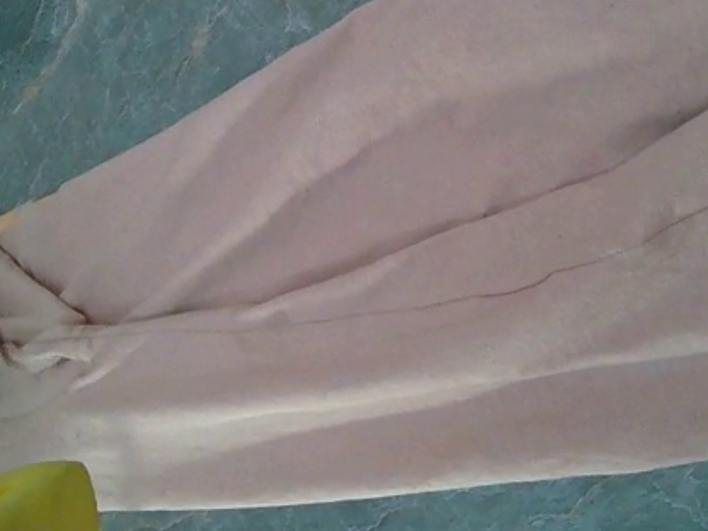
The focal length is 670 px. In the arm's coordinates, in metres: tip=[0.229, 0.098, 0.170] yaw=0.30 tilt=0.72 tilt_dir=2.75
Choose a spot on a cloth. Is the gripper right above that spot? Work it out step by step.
Cloth: at (582, 208)
Going straight down, the gripper lands at: (674, 338)
Error right in the image ~ -0.031 m
Error up in the image ~ 0.044 m
Image right, in the arm's axes = (cos(yaw), sin(yaw)) = (cos(0.30), sin(0.30)) = (0.955, 0.296)
Image up, in the arm's axes = (-sin(yaw), cos(yaw)) = (-0.296, 0.955)
Move = error right * image right + error up * image up = -0.031 * (0.955, 0.296) + 0.044 * (-0.296, 0.955) = (-0.043, 0.033) m
Goal = tip + move = (0.229, 0.098) + (-0.043, 0.033) = (0.186, 0.131) m
Length of the move = sqrt((-0.043)**2 + 0.033**2) = 0.054 m
Lined up (within 0.02 m)? 0.054 >= 0.02, so no
